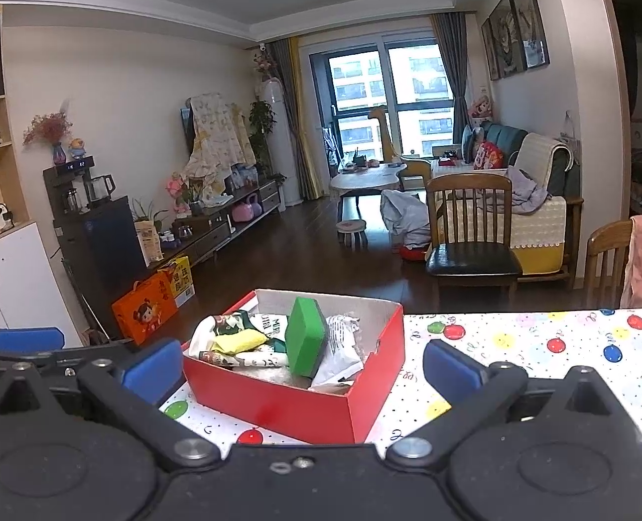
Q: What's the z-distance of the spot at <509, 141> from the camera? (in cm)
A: I'd say 257.6cm.
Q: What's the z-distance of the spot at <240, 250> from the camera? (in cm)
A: I'd say 341.5cm.
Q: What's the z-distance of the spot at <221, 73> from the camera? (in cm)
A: I'd say 371.6cm.
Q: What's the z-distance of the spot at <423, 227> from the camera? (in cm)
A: I'd say 245.7cm.
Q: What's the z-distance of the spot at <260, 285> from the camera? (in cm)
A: I'd say 265.7cm.
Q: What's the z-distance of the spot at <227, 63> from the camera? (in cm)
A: I'd say 380.2cm.
